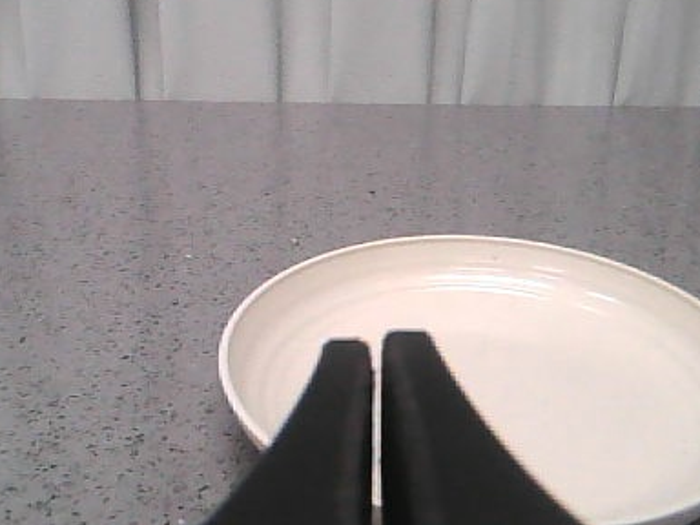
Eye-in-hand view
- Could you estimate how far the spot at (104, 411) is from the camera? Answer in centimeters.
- 35.3 centimeters
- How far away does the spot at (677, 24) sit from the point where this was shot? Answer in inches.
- 29.1 inches
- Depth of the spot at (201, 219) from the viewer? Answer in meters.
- 0.526 meters
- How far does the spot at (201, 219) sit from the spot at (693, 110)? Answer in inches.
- 18.0 inches
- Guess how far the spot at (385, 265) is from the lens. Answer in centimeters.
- 41.8 centimeters
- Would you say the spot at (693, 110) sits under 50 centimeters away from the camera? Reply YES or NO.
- NO
